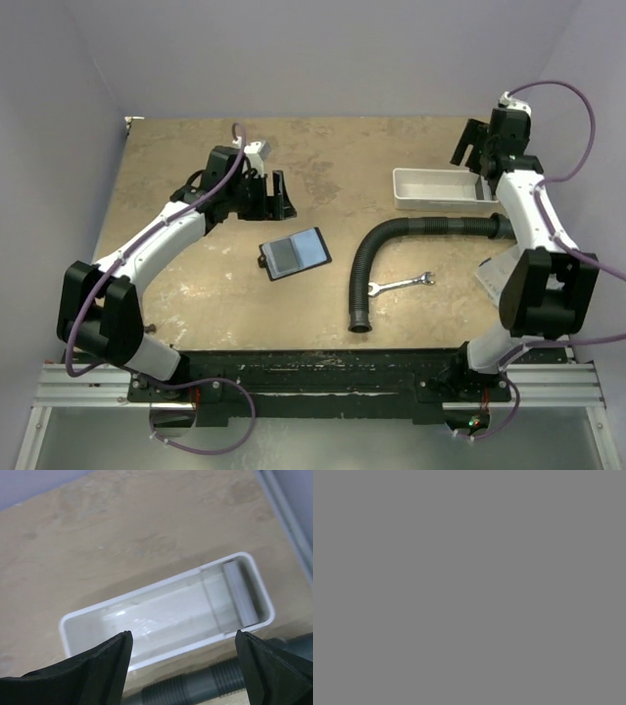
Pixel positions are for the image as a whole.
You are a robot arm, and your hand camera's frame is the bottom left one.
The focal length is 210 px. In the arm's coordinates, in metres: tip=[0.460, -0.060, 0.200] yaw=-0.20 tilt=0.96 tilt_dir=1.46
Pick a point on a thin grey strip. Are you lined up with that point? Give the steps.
Thin grey strip: at (240, 593)
Spot straight below the gripper: (199, 640)
Gap right in the picture ≈ 0.058 m
Gap up in the picture ≈ 0.059 m
Picture right, in the arm's axes = (cos(yaw), sin(yaw)) = (cos(-0.20), sin(-0.20)) = (0.980, -0.199)
Picture up, in the arm's axes = (-sin(yaw), cos(yaw)) = (0.199, 0.980)
Move = gap right × picture right + gap up × picture up = 0.058 × (0.980, -0.199) + 0.059 × (0.199, 0.980) = (0.069, 0.046) m
New position = tip + move = (0.460, -0.060) + (0.069, 0.046) = (0.529, -0.014) m
Distance to move = √(0.069² + 0.046²) = 0.083 m
Lined up (within 0.02 m)? 0.083 ≥ 0.02, so no
